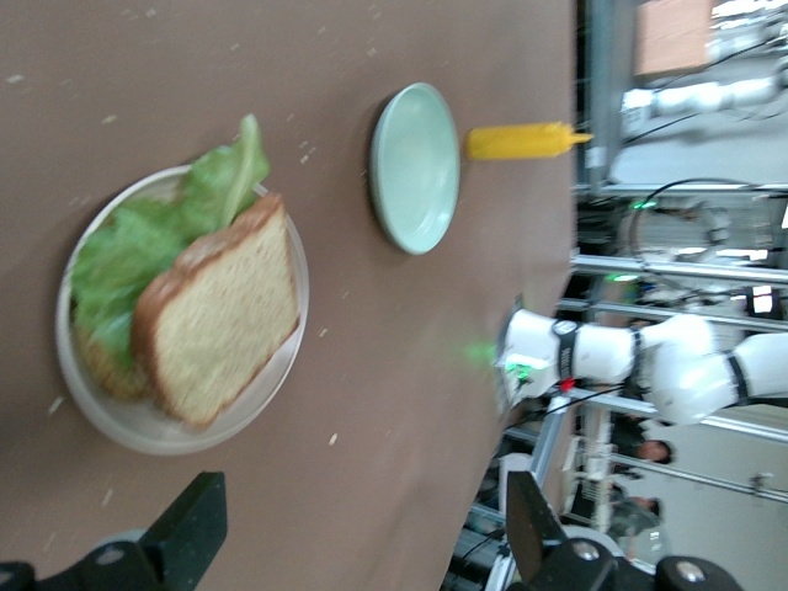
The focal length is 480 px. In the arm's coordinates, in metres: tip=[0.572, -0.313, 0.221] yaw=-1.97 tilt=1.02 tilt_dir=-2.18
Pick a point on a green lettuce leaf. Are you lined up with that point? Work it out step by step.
Green lettuce leaf: at (145, 233)
Going straight down, the gripper lands at: (55, 359)
Offset right in the image: about 0.047 m
Offset up in the image: about 0.071 m
Image right, in the arm's axes = (cos(yaw), sin(yaw)) = (cos(-1.97), sin(-1.97)) = (-0.389, -0.921)
Image up, in the arm's axes = (-sin(yaw), cos(yaw)) = (0.921, -0.389)
Move = offset right * image right + offset up * image up = 0.047 * (-0.389, -0.921) + 0.071 * (0.921, -0.389) = (0.047, -0.071) m
Goal = tip + move = (0.572, -0.313) + (0.047, -0.071) = (0.619, -0.384) m
Distance to move = sqrt(0.047^2 + (-0.071)^2) = 0.085 m
Lined up (within 0.02 m)? 0.085 >= 0.02, so no
